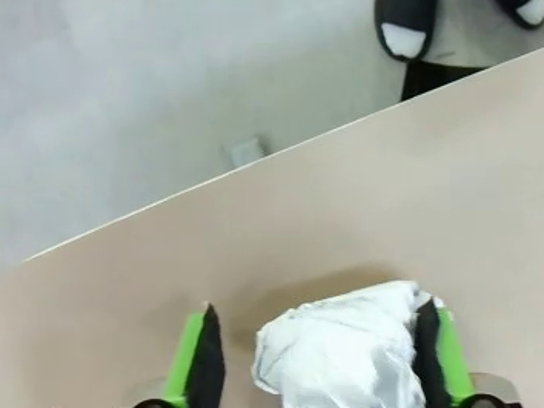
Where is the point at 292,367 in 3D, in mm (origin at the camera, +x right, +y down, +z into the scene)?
(5, 42, 139)

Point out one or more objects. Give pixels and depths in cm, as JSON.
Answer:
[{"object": "paper ball", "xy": [343, 365], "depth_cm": 13.6}]

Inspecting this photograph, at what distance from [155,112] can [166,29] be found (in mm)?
160

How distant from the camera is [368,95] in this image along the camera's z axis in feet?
3.329

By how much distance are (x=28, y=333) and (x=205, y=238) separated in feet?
0.220

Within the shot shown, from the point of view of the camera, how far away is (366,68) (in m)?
1.011

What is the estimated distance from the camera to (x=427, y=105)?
0.523 ft

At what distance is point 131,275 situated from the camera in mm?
163

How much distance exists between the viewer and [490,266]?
0.166 meters

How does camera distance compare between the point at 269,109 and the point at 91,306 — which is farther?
the point at 269,109

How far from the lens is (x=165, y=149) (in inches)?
40.50

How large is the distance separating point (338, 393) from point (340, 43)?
949 mm

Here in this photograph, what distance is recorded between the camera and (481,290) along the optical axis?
6.57 inches

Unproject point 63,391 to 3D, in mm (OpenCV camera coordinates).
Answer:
(-68, 62, 168)

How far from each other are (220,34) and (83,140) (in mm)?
330

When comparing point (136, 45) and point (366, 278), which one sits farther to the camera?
point (136, 45)

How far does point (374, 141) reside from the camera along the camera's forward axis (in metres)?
0.160

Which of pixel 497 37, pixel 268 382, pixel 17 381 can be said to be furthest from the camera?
pixel 497 37
